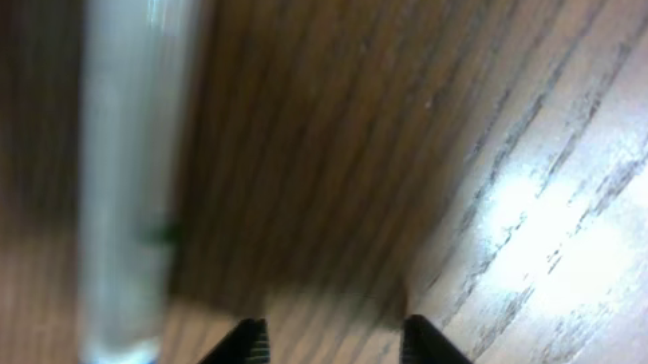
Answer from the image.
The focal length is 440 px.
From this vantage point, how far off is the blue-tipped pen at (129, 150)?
~0.09 metres
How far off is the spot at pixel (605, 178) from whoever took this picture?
~0.08 metres
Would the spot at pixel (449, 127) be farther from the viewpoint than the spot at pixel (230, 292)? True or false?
False
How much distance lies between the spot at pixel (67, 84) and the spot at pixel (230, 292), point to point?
~0.06 metres
